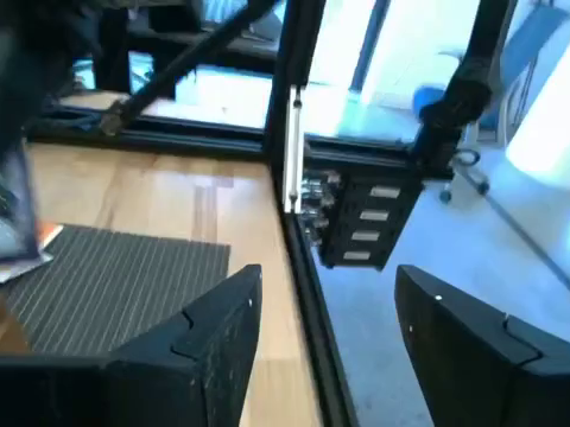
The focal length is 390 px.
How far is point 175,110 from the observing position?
0.574m

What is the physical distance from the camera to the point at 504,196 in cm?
261.5

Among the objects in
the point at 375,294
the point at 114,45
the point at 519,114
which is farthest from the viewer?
the point at 519,114

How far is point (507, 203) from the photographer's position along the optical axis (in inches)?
99.40

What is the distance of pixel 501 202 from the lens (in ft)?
8.276

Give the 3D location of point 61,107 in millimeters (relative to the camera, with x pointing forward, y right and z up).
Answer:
(499, -292, 139)

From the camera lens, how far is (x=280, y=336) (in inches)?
12.69

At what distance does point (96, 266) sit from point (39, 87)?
0.190 m

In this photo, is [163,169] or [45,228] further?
[163,169]

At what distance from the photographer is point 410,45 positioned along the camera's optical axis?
2799 mm

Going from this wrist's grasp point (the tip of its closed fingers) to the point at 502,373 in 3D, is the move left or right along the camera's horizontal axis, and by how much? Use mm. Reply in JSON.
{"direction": "right", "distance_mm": 23}

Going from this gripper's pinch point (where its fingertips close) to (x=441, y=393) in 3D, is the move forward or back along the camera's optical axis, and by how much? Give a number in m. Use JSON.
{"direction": "back", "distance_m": 0.033}

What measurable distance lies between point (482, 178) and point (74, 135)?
8.961 ft

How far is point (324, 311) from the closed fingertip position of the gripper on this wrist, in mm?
248

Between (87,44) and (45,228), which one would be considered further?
(45,228)

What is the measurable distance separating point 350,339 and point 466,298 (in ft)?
4.626

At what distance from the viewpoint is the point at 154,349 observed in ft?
0.198

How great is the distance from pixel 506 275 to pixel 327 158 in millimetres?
1706

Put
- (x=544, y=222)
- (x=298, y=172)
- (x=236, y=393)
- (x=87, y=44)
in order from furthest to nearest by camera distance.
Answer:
(x=544, y=222) > (x=298, y=172) > (x=87, y=44) > (x=236, y=393)

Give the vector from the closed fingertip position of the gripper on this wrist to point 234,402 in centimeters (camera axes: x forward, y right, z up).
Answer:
(-2.7, -2.1, -2.1)

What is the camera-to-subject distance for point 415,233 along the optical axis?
2011mm

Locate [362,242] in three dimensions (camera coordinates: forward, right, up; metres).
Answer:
(0.640, 0.129, -0.049)

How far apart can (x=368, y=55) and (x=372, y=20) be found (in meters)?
0.255

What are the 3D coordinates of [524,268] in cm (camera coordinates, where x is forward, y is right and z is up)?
(194.9, 122.3, -28.3)

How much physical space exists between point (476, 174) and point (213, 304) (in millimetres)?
2942

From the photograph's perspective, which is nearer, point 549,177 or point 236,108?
point 236,108

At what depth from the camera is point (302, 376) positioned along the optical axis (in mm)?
296
